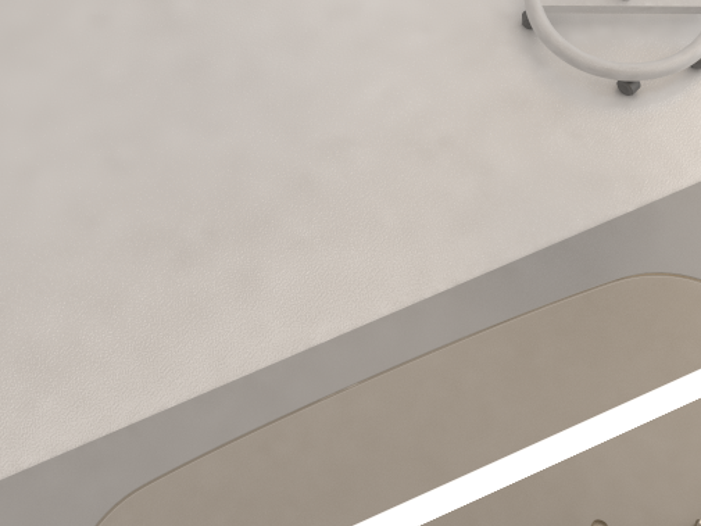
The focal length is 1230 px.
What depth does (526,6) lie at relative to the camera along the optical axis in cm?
335

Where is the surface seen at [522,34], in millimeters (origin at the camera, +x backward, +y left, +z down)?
(-3428, -483, -643)

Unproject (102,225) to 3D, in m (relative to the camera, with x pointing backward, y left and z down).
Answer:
(-3.23, 0.65, -0.10)

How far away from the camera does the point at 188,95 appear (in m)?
3.39

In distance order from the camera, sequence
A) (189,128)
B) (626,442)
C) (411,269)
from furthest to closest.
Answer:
1. (189,128)
2. (411,269)
3. (626,442)

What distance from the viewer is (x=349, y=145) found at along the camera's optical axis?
3301 mm

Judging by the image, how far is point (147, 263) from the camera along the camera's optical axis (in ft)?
10.4

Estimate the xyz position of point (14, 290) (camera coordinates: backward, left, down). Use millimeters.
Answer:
(-3160, 864, 71)

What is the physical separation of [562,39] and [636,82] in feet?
0.75

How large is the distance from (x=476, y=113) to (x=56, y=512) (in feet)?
4.87

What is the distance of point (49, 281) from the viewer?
317 cm

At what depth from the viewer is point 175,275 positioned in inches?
124

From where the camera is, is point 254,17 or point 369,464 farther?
point 254,17

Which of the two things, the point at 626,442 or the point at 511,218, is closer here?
the point at 626,442

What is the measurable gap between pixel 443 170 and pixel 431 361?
1.09m

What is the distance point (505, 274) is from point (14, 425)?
4.14 ft

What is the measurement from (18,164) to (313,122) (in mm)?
810

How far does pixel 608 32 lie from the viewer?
11.2 feet

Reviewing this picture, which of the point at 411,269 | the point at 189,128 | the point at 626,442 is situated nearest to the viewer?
the point at 626,442

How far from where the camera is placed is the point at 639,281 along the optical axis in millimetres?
2308

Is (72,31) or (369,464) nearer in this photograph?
(369,464)

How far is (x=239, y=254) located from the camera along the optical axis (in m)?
3.18

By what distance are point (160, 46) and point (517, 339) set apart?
1.65 meters
